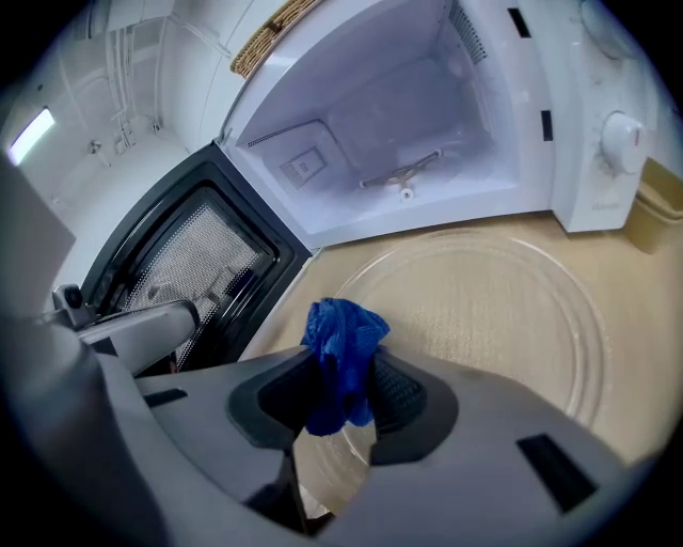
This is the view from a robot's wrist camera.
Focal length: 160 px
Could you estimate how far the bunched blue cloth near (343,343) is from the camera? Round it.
Roughly 0.09 metres

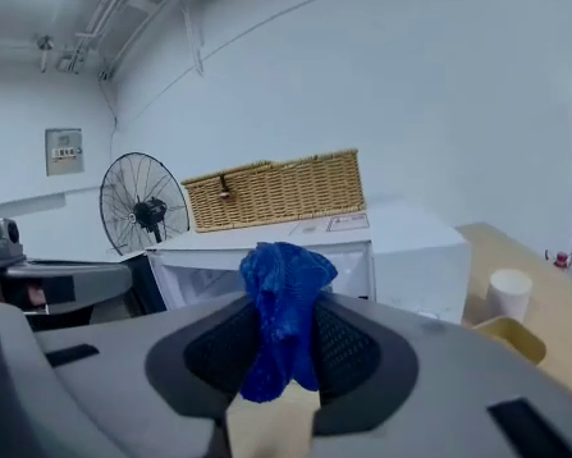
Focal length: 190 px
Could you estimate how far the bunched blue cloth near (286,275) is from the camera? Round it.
Roughly 0.10 metres

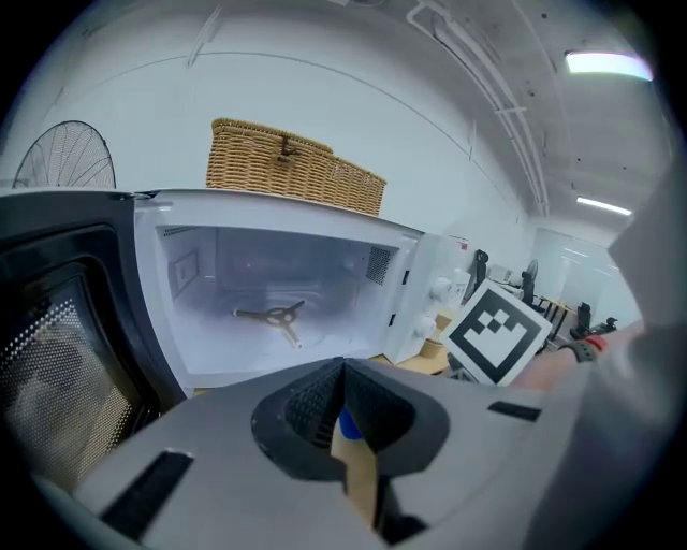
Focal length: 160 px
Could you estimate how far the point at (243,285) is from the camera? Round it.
Roughly 0.39 metres

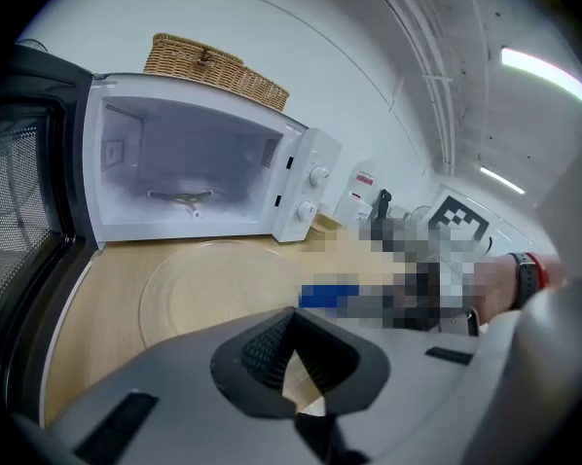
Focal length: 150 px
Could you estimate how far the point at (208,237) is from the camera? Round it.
Roughly 0.27 metres

